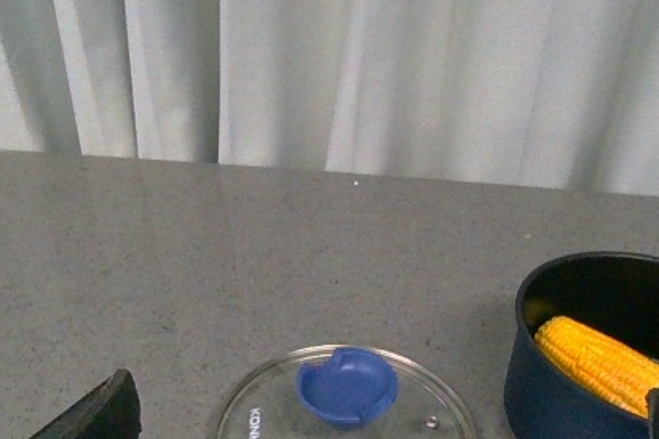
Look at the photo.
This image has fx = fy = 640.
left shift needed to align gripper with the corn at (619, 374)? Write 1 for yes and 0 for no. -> 0
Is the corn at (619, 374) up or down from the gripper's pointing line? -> down
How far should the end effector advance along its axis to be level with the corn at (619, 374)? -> ~21.5 cm
